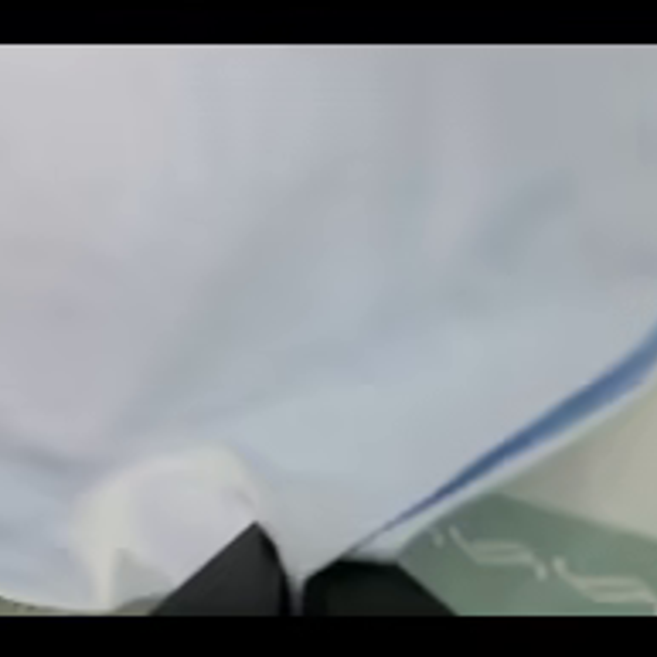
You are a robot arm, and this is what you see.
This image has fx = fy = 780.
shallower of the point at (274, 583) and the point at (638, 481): the point at (274, 583)
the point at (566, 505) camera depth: 0.243 meters
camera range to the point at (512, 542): 0.256 meters
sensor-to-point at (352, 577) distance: 0.144 meters
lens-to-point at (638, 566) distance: 0.233 meters
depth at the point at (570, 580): 0.247 meters
